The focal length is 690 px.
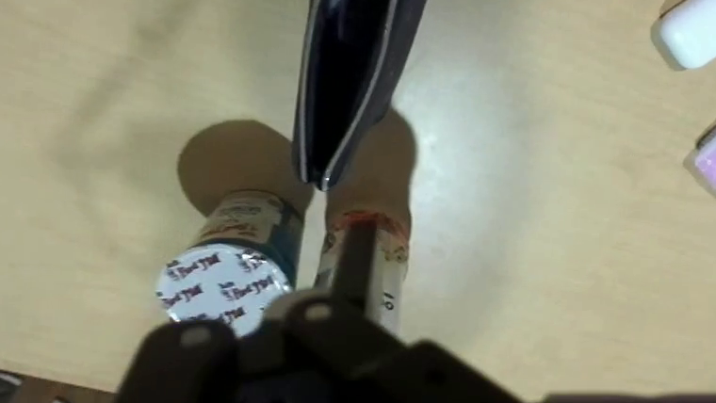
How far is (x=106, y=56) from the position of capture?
1.597 feet

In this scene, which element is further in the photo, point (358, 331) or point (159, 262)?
point (159, 262)

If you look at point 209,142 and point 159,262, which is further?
point 159,262

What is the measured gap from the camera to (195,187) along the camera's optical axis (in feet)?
1.777

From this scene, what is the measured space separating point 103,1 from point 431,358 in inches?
17.09

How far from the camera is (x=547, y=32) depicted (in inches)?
17.23

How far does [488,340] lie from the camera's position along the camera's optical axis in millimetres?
603

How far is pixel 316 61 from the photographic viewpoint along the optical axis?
1.150 feet

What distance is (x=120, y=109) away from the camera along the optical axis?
509 mm

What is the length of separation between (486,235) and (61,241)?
0.339m

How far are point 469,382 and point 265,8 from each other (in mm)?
398

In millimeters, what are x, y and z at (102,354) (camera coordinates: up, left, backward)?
(-138, 228, -664)

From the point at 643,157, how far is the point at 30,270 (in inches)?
19.68

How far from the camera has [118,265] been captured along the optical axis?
596 mm

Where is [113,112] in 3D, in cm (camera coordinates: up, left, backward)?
(6.3, 17.1, -51.1)

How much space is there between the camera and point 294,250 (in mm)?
520

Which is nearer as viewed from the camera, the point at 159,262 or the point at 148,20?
the point at 148,20

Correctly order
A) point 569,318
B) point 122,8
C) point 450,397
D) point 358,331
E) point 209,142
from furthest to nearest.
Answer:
point 569,318
point 209,142
point 122,8
point 358,331
point 450,397

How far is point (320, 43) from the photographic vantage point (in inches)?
13.96

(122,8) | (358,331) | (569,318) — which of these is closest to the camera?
(358,331)

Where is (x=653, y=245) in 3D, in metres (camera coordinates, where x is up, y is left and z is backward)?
(-0.035, -0.233, -0.524)

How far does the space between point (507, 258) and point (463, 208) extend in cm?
6.1

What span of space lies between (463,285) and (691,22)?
0.894ft
